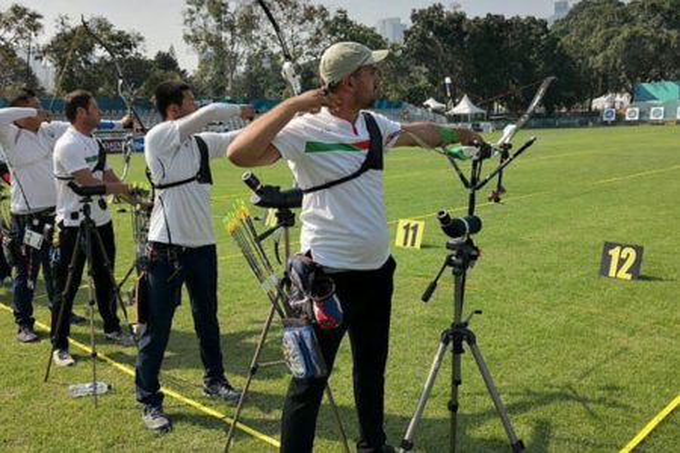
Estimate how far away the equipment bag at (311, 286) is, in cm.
300.2
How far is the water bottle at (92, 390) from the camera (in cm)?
479.7
